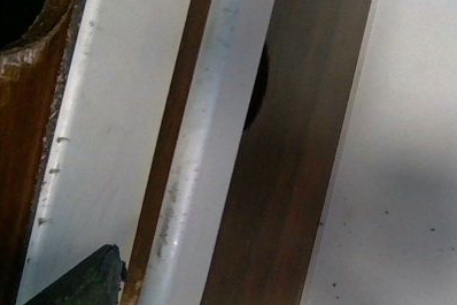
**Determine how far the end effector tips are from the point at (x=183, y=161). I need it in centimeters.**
3.5 centimeters

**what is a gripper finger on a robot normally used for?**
it's used for grasping and holding things.

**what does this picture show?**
a close-up of slanted white and brown strips or panels, with a dark pointed piece poking in at the bottom left and a pale speckled surface on the right.

